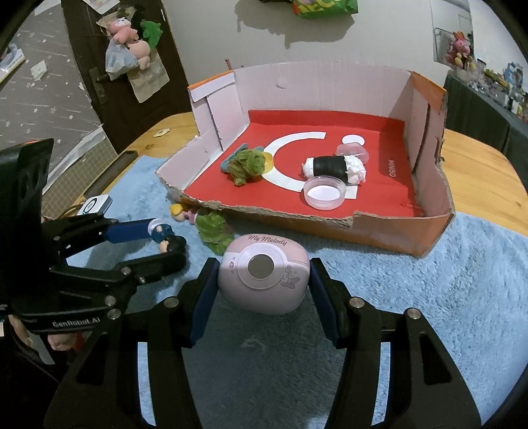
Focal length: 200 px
Q: Does a 6.2 centimetres opening suffice to grasp the green fuzzy toy at (248, 163) across its width?
A: Yes
Q: Camera distance of the blue rug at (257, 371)?
A: Estimated at 10.3 centimetres.
Q: Estimate how far from the lens the box is.
A: It's about 19.5 centimetres away.
